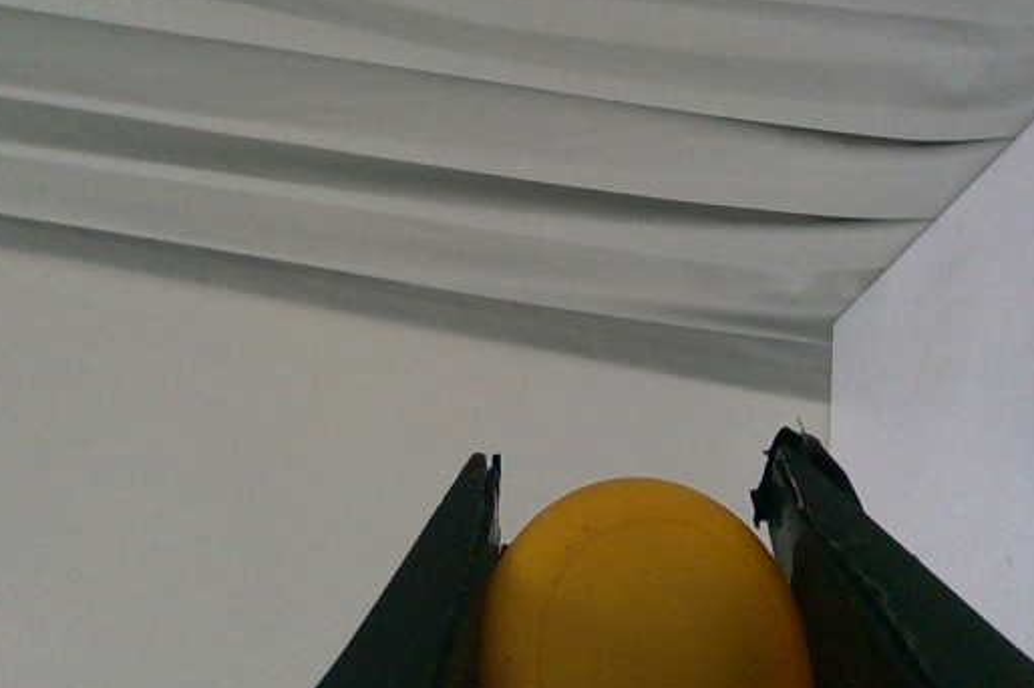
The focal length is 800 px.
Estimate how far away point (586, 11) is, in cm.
47.6
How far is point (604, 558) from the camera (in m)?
0.081
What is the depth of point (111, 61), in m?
0.577
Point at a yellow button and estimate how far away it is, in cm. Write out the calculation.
Position in the image: (642, 640)
Edge pixels: (483, 619), (799, 619)
Apparent size = 799 - 483 = 316 px
True size ≈ 3.3 cm
Depth = focal length * true size / apparent size = 800 * 3.3 / 316 = 8.4 cm
